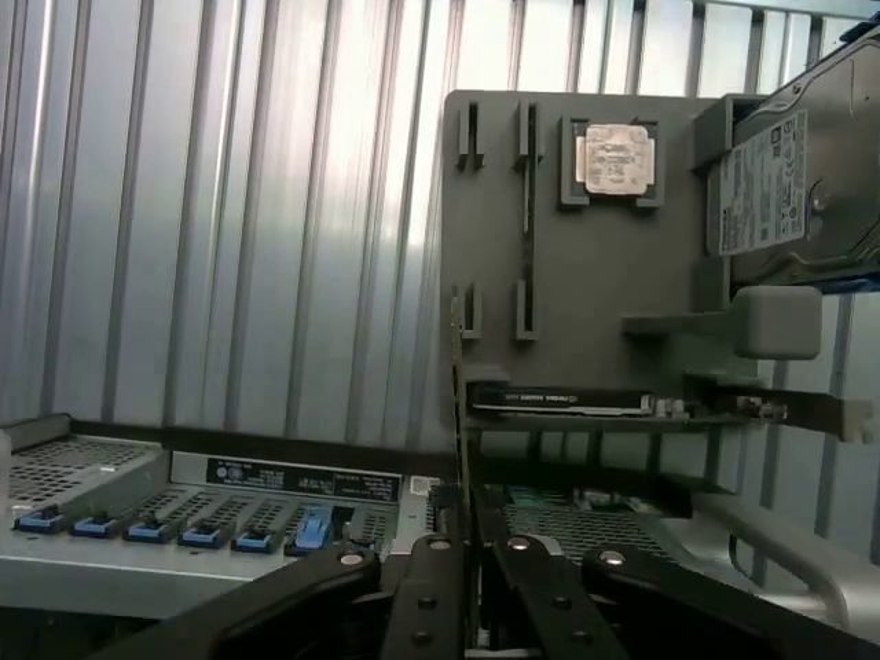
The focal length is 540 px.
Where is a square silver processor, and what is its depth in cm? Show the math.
Location: (615, 151)
Endpoints: (578, 159), (653, 159)
Apparent span = 653 - 578 = 75 px
Real span ~ 4.7 cm
Distance from the camera = focal length * real span / apparent span = 540 * 4.7 / 75 = 33.8 cm
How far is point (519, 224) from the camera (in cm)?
34.0
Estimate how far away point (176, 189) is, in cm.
34.4
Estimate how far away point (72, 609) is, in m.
0.182
